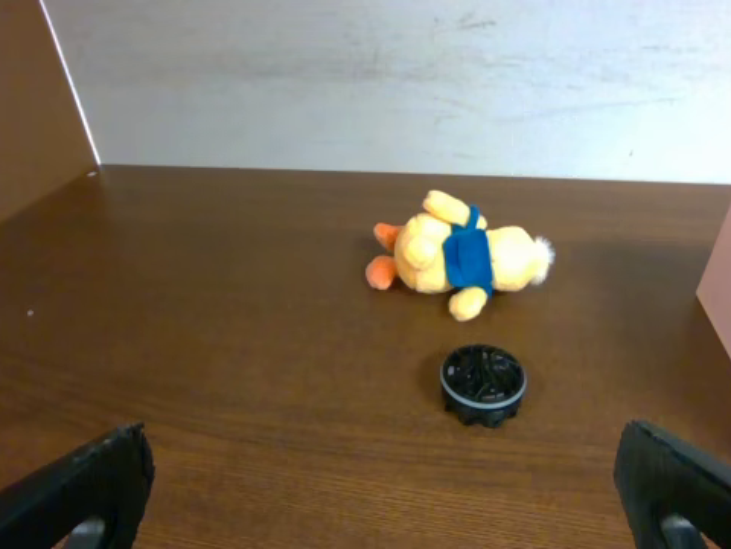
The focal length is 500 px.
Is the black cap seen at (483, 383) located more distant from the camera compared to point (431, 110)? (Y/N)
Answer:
N
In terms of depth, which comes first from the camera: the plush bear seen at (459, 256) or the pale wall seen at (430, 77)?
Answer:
plush bear
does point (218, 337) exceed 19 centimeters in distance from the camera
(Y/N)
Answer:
Y
